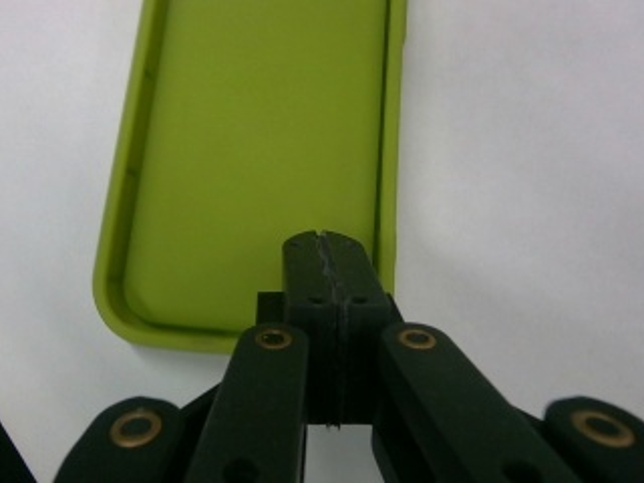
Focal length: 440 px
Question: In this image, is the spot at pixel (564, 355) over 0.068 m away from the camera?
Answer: yes

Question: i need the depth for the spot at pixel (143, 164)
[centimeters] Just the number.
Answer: 12.6

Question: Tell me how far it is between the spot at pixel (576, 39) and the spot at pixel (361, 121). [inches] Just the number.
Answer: 2.6

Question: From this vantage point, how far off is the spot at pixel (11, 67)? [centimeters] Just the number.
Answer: 13.5

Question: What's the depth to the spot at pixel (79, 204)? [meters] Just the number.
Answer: 0.126

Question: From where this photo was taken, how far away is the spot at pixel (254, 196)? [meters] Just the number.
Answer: 0.124

